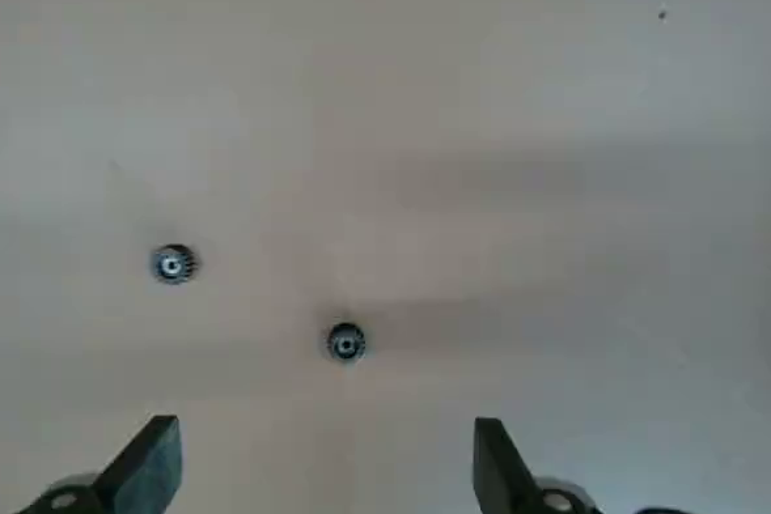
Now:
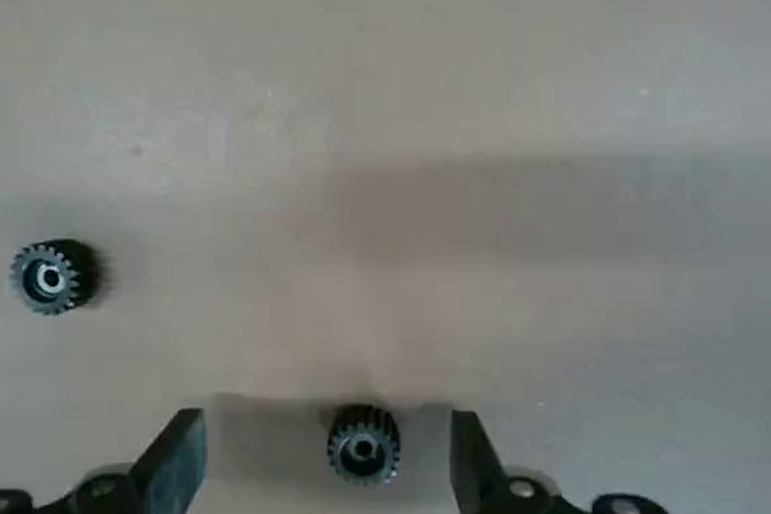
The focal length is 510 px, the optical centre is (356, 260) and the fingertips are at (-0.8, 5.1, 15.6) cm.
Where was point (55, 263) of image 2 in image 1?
[176, 257]
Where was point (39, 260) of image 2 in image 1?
[166, 256]
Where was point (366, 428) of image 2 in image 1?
[347, 334]
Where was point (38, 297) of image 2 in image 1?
[166, 276]
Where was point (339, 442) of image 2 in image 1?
[333, 341]
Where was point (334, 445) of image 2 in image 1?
[331, 343]
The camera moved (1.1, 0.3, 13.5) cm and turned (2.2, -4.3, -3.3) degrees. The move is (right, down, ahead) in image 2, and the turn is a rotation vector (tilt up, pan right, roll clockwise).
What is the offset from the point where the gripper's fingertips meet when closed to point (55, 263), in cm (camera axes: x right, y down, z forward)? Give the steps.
Match in image 1: (176, 257)
Lens distortion: small
Without the rotation = (176, 257) rotated by (-2.2, 4.3, 3.3) degrees = (218, 267)
Disparity in x = 218 − 55 = 163 px
Pixels from centre = 218 − 356 = -138 px
Depth = (focal length × move right − pixels from centre × move ahead) ÷ disparity = (510 × 1.1 − (-138) × 13.5) ÷ 163 = (561 − (-1863)) ÷ 163 = 2424 ÷ 163 = 14.9 cm
Right of the camera = (x − centre x) × depth ÷ focal length = (55 − 356) × 14.9 ÷ 510 = -8.8 cm
Down from the camera = (y − centre y) × depth ÷ focal length = (263 − 260) × 14.9 ÷ 510 = 0.1 cm
Offset = (right, down, depth) − fingertips = (-8.8, 0.1, 14.9) − (-0.8, 5.1, 15.6) = (-8.0, -5.0, -0.7) cm
Between the fingers? no
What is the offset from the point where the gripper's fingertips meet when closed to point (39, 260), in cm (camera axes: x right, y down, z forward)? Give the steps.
Match in image 1: (166, 256)
Lens distortion: small
Without the rotation = (166, 256) rotated by (-2.2, 4.3, 3.3) degrees = (208, 266)
Disparity in x = 208 − 39 = 169 px
Pixels from centre = 208 − 356 = -148 px
Depth = (focal length × move right − pixels from centre × move ahead) ÷ disparity = (510 × 1.1 − (-148) × 13.5) ÷ 169 = (561 − (-1998)) ÷ 169 = 2559 ÷ 169 = 15.1 cm
Right of the camera = (x − centre x) × depth ÷ focal length = (39 − 356) × 15.1 ÷ 510 = -9.4 cm
Down from the camera = (y − centre y) × depth ÷ focal length = (260 − 260) × 15.1 ÷ 510 = 0.0 cm
Offset = (right, down, depth) − fingertips = (-9.4, 0.0, 15.1) − (-0.8, 5.1, 15.6) = (-8.6, -5.1, -0.5) cm
Between the fingers? no
